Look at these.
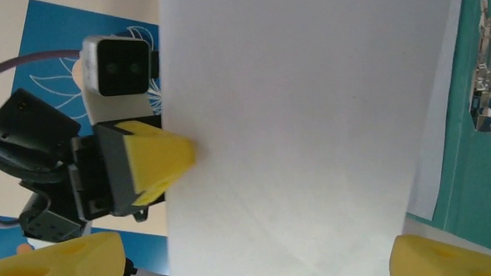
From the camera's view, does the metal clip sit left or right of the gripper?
Right
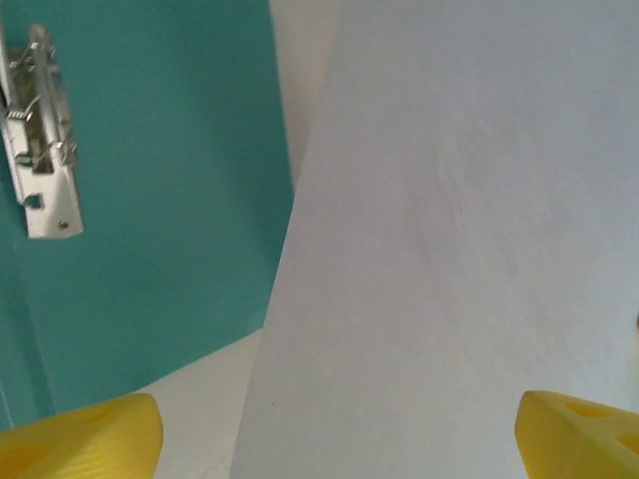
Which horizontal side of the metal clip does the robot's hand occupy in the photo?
Right
